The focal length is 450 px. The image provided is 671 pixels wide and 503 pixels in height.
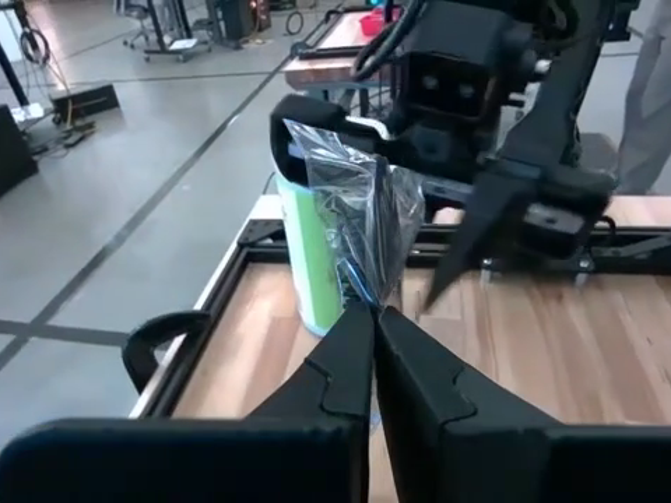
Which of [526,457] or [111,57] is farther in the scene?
[111,57]

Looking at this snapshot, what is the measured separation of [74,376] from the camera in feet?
5.281

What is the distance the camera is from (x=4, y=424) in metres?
1.465

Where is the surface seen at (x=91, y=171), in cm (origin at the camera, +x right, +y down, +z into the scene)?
(-170.0, -56.0, 311.8)

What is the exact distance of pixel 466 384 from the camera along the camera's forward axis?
6.7 centimetres

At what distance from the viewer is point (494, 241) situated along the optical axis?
0.774ft

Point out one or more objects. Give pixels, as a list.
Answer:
- clear-wrapped packet (359,196)

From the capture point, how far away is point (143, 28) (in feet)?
18.369

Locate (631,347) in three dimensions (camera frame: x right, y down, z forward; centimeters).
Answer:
(29.4, 9.5, 44.9)

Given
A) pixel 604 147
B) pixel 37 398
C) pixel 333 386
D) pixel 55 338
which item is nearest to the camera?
pixel 333 386

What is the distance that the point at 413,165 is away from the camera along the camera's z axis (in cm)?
25.8

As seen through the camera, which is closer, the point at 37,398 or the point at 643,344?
the point at 643,344

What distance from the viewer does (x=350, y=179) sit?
0.125 meters

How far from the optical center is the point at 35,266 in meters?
2.234

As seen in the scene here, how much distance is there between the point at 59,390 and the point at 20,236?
1.342m

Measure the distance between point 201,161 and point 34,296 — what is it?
140.2 cm

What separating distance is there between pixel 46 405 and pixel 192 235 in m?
1.047

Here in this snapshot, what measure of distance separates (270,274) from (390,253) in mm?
488
